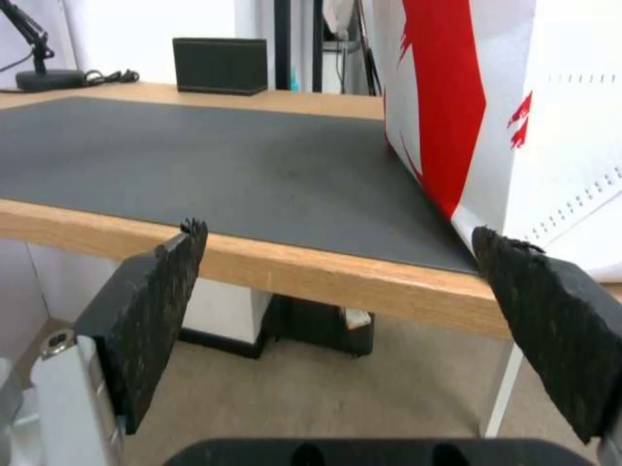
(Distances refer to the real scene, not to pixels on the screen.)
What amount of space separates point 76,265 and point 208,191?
1.371 m

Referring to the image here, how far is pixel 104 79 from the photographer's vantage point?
2.869ft

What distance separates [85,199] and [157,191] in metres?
0.061

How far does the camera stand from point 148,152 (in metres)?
0.396

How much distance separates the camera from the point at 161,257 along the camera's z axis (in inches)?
3.93

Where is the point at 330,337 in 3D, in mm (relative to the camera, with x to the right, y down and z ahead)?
(72, 315, 1291)

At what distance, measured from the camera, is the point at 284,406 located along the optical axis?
112.4cm

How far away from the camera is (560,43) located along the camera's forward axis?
159 mm

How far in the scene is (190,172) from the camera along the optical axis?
0.342 m

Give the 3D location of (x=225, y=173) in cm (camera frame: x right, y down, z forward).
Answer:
(-9.4, -5.0, 34.0)

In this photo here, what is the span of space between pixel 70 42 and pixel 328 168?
1.024 metres

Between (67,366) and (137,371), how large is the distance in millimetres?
17

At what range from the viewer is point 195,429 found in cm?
105.7

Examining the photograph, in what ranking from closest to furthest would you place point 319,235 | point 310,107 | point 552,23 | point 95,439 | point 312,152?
point 95,439 < point 552,23 < point 319,235 < point 312,152 < point 310,107

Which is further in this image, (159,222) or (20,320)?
(20,320)

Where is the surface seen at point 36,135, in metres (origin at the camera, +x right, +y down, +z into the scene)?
(-0.393, -0.106, 0.447)

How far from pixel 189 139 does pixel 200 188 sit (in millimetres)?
159

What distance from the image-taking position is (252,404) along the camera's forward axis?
1.126 meters

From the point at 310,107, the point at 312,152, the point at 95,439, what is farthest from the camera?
the point at 310,107

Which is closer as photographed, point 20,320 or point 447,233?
point 447,233

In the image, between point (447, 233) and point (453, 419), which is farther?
point (453, 419)

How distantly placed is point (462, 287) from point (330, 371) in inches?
43.93

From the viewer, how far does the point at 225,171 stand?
1.126 ft
